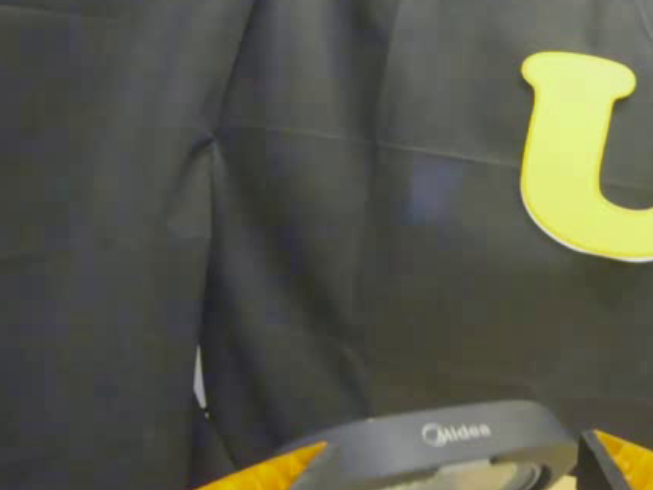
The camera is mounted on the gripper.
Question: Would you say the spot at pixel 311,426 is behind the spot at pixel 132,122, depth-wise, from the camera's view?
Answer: Yes

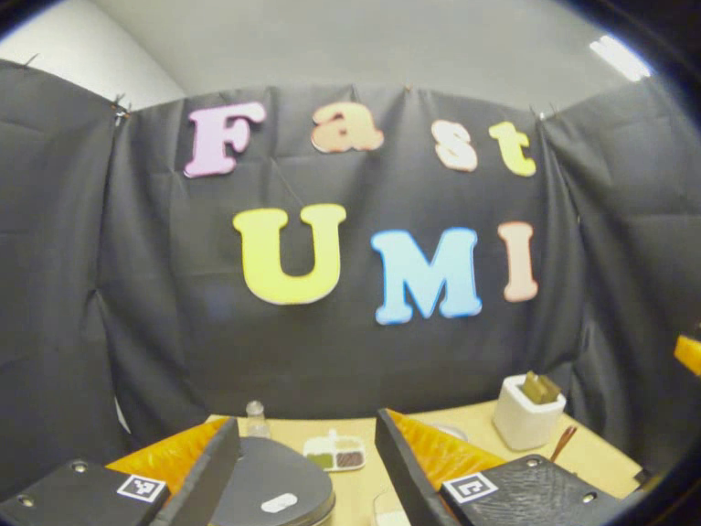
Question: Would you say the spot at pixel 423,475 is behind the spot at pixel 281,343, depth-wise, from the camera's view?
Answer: No

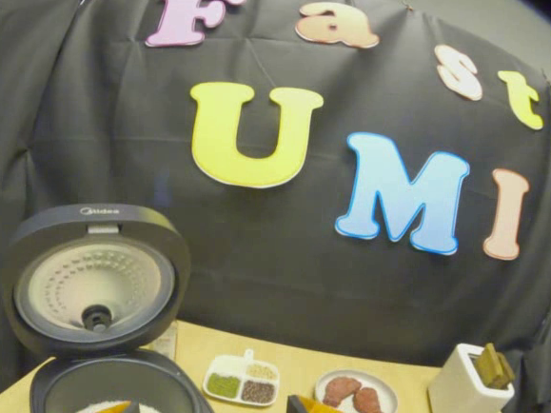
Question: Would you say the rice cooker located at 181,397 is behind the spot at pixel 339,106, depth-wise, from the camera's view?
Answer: No

